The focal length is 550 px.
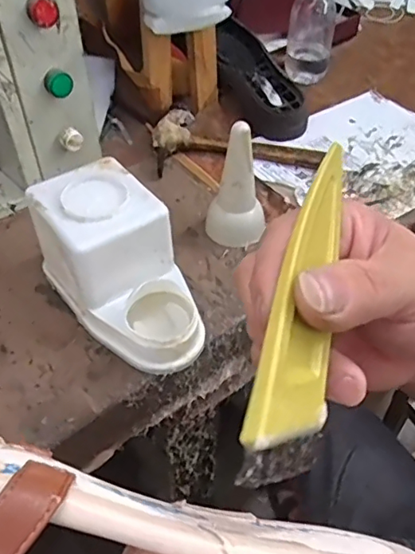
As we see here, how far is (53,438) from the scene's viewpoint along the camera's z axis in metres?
0.483

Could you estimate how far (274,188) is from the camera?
71.3cm

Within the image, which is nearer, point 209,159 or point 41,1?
point 41,1

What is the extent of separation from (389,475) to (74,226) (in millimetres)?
430

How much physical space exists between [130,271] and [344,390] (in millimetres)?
360

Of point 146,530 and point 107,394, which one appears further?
point 107,394

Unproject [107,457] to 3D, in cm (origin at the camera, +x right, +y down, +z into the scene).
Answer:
(-9.8, 17.9, 54.1)

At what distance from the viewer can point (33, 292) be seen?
0.599 metres

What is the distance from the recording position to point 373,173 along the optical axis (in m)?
0.735

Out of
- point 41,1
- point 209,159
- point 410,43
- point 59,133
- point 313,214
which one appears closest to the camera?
point 313,214

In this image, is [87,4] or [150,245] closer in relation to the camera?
[150,245]

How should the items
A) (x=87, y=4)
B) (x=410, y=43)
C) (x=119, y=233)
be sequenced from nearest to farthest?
(x=119, y=233) < (x=87, y=4) < (x=410, y=43)

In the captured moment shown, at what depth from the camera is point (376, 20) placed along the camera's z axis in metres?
1.057

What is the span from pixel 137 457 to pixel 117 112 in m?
0.616

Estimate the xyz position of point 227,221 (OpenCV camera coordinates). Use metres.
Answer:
(0.023, -0.063, 0.632)

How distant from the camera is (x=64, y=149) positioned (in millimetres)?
678

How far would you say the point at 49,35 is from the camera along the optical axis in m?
0.594

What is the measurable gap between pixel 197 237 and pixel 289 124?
0.244 m

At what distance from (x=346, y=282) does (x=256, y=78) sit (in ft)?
2.295

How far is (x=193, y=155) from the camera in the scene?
766 mm

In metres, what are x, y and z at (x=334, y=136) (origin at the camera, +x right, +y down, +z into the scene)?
(0.183, -0.202, 0.788)

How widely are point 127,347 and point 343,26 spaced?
77.2cm

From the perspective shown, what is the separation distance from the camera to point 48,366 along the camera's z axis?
1.742 feet
